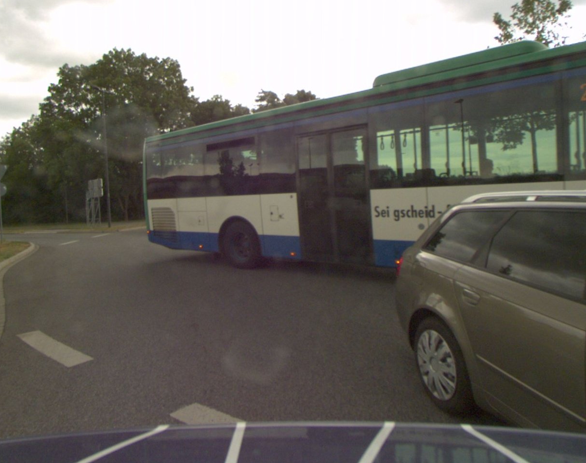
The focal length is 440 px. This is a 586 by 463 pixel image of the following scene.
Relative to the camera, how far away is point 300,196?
26.7ft

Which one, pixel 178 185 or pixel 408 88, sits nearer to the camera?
pixel 408 88

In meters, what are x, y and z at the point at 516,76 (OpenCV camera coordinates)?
(2.53, -1.80, 5.31)

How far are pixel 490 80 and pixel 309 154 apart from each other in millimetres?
2782

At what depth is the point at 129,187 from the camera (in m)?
38.7

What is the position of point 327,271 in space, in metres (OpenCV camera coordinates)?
(0.59, 0.76, 8.62)

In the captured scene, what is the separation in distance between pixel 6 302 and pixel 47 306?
3.71 feet

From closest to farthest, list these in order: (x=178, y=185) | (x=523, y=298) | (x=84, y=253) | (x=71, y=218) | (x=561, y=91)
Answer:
(x=523, y=298) → (x=561, y=91) → (x=178, y=185) → (x=84, y=253) → (x=71, y=218)

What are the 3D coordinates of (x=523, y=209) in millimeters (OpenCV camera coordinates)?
(2599, -265, 5407)

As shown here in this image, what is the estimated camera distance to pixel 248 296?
702cm

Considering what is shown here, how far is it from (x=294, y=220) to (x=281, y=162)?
1048mm

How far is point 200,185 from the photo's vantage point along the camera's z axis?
9422mm

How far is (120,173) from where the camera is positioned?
37999 mm

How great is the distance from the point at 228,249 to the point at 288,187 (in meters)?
1.89

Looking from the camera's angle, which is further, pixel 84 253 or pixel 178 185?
pixel 84 253

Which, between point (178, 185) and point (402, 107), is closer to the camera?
point (402, 107)

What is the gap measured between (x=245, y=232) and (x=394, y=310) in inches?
199

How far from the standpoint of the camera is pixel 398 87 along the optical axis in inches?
247

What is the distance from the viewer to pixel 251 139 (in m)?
7.96

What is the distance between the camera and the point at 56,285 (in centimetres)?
849

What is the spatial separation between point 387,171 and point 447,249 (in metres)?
3.21

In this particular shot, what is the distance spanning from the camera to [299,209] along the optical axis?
24.4 feet

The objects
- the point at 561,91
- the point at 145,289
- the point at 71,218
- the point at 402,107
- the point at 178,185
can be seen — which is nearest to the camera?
the point at 561,91
